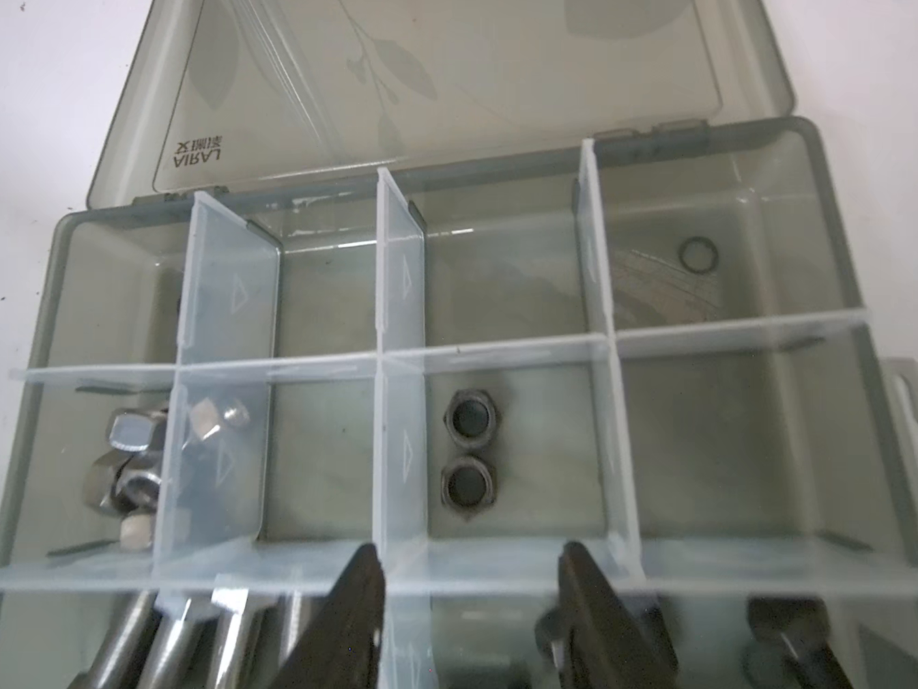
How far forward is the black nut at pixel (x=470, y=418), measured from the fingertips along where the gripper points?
~8.6 centimetres.
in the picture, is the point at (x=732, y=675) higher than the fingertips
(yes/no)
No.
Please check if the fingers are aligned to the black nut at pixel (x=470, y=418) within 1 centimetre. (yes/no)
No.
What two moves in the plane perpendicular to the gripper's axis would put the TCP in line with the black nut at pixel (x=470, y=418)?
0.1 centimetres right; 3.2 centimetres down.
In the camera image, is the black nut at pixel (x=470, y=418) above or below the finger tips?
Above.
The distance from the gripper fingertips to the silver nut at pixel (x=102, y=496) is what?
~17.9 centimetres.
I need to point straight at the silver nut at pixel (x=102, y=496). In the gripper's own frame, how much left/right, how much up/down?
15.1 centimetres left; 6.0 centimetres down.
